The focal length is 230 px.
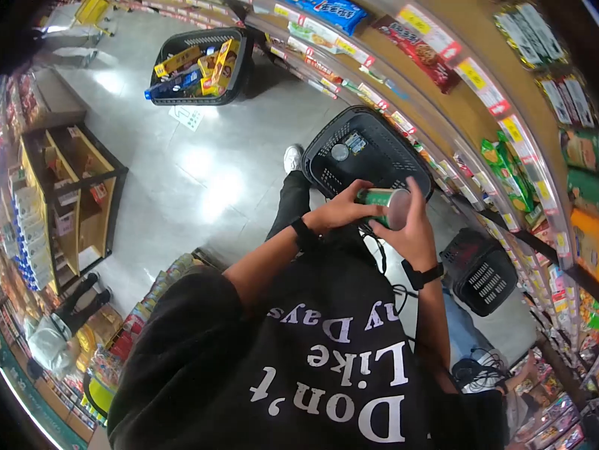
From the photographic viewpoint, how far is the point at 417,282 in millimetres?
384

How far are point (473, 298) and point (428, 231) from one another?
1299mm

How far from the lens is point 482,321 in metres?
1.706

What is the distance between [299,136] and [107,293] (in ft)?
9.027

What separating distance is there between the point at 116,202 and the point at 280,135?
1554 mm

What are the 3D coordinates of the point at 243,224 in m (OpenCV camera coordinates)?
(-0.358, -0.004, 1.455)

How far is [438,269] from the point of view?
0.355m

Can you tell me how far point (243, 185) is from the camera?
140.7cm

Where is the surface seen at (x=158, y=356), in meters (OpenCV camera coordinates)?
(-0.154, 0.137, 0.183)

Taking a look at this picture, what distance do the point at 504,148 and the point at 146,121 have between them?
208.0 centimetres

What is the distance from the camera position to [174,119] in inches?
52.35

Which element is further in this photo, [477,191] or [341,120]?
[341,120]

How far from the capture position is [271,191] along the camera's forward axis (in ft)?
4.516

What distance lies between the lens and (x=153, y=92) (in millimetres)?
813

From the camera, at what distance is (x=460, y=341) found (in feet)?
3.043

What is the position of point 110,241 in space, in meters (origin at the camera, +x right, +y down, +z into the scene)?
(-1.835, 0.141, 1.658)

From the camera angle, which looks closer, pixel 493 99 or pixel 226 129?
pixel 493 99

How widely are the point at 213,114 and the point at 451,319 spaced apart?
190.6 cm

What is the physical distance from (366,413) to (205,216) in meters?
1.550

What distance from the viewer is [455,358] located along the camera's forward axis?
874 mm

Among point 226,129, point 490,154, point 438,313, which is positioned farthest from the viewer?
point 226,129

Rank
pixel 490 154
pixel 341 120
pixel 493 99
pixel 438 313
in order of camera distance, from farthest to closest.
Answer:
pixel 341 120
pixel 490 154
pixel 438 313
pixel 493 99

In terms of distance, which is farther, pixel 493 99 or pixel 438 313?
pixel 438 313
